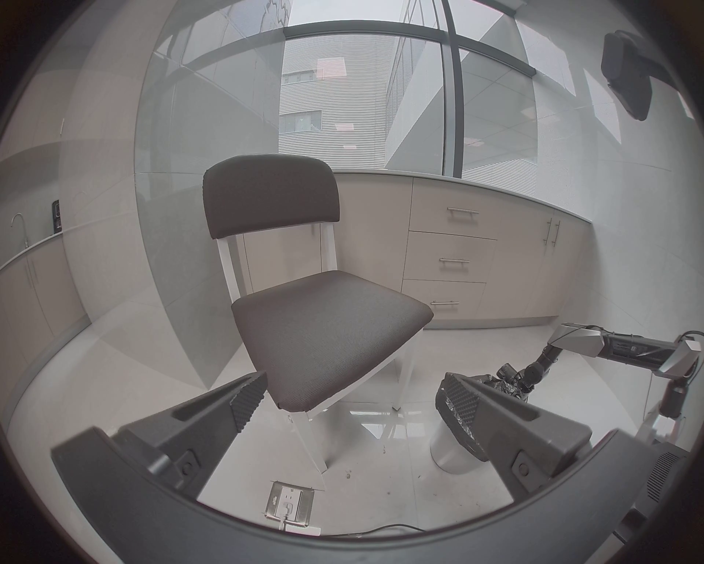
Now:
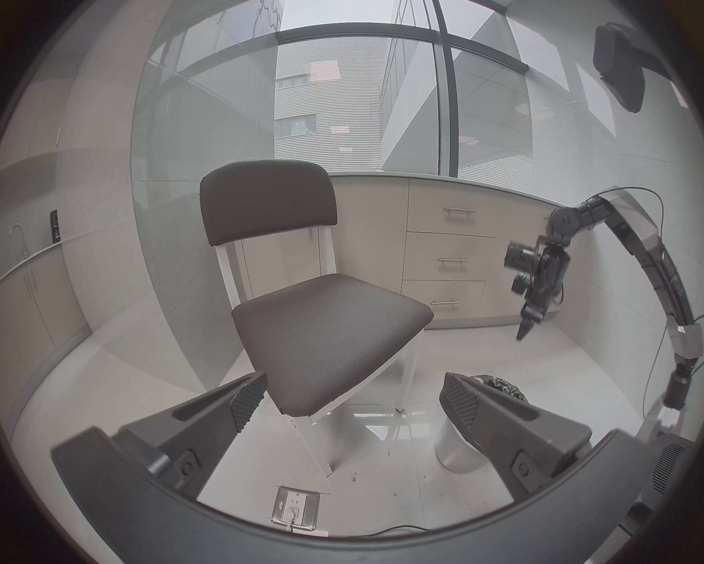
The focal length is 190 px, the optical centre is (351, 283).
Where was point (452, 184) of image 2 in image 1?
[455, 185]
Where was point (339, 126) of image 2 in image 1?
[344, 124]
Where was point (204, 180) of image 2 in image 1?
[208, 173]
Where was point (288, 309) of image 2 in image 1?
[287, 305]
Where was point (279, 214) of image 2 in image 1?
[282, 209]
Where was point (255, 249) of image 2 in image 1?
[257, 244]
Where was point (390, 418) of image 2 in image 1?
[386, 417]
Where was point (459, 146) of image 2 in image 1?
[464, 147]
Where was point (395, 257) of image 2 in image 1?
[396, 256]
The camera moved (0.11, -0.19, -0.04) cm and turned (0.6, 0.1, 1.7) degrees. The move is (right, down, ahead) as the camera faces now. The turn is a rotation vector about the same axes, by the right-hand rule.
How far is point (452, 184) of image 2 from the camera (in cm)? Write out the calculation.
Match in image 1: (455, 185)
Lens distortion: too large to triangulate
Estimated depth ≈ 67.7 cm
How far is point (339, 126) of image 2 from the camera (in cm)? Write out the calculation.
Match in image 1: (344, 124)
Lens distortion: too large to triangulate
Estimated depth ≈ 102.9 cm
